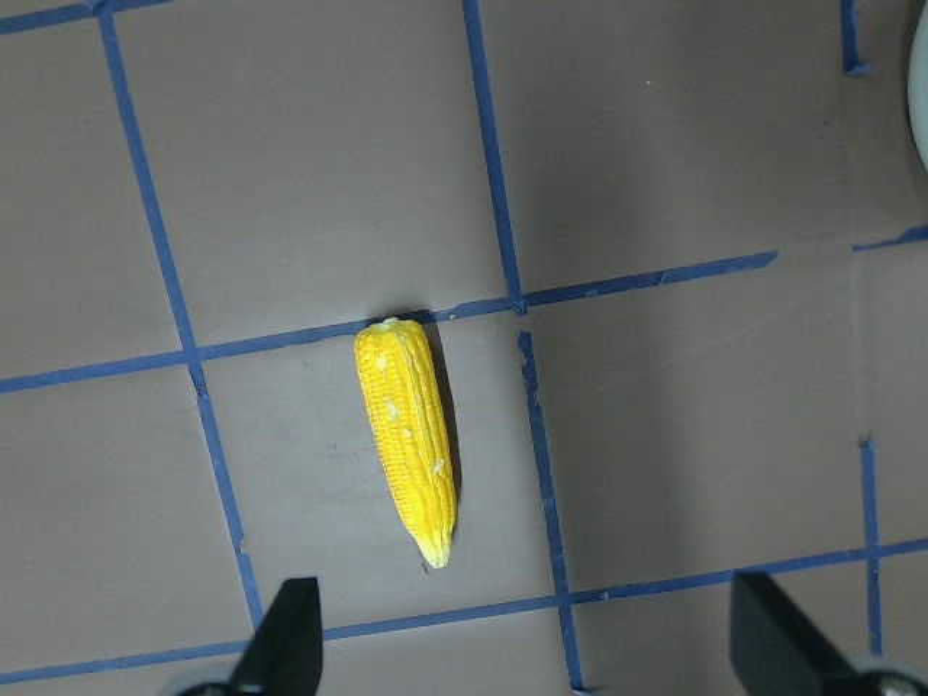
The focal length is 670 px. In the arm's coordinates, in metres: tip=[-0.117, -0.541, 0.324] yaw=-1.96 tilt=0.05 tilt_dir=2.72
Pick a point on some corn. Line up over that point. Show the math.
Corn: pixel (392, 348)
Going straight down, the gripper lands at: (489, 356)
Gap right in the image ≈ -0.064 m
Gap up in the image ≈ 0.015 m
Image right, in the arm's axes = (cos(yaw), sin(yaw)) = (cos(-1.96), sin(-1.96)) = (-0.379, -0.925)
Image up, in the arm's axes = (-sin(yaw), cos(yaw)) = (0.925, -0.379)
Move = gap right × image right + gap up × image up = -0.064 × (-0.379, -0.925) + 0.015 × (0.925, -0.379) = (0.038, 0.054) m
New position = tip + move = (-0.117, -0.541) + (0.038, 0.054) = (-0.079, -0.487) m
Distance to move = √(0.038² + 0.054²) = 0.066 m
Lined up before moving (within 0.02 m)? 0.066 ≥ 0.02, so no
